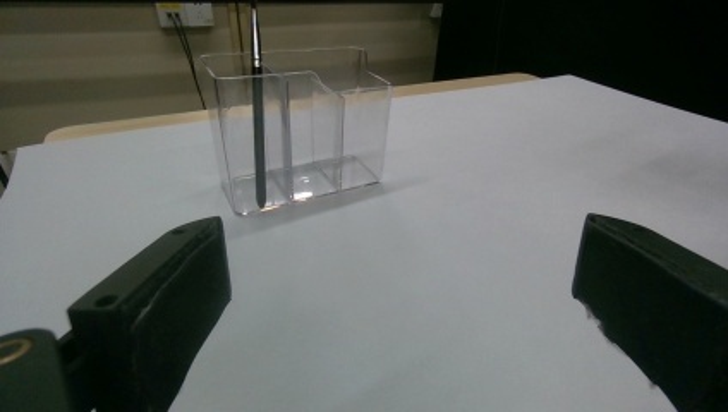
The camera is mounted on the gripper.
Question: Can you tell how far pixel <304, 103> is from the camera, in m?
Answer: Its depth is about 0.250m.

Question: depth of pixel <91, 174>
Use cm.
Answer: 31.3cm.

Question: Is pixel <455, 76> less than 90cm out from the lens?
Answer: no

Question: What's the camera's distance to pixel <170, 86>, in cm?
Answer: I'd estimate 131.2cm.

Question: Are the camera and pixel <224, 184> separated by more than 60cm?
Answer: no

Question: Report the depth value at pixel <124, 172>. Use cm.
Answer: Pixel <124, 172> sits about 31.7cm away.

